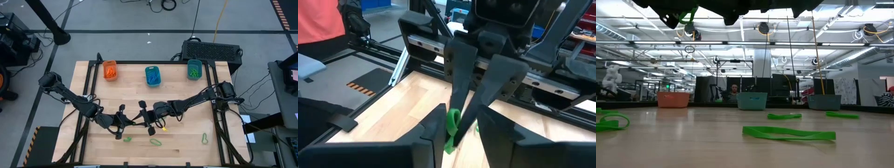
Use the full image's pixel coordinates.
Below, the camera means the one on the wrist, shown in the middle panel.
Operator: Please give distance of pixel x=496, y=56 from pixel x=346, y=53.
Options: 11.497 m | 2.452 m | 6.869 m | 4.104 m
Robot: 2.452 m
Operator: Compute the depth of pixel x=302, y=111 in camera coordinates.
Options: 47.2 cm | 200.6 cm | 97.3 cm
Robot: 47.2 cm
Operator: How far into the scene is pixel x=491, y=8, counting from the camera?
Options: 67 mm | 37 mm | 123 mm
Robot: 123 mm
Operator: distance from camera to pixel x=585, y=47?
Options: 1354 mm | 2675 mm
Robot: 2675 mm
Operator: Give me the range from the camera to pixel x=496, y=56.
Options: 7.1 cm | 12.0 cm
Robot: 12.0 cm
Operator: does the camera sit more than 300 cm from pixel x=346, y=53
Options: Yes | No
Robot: No
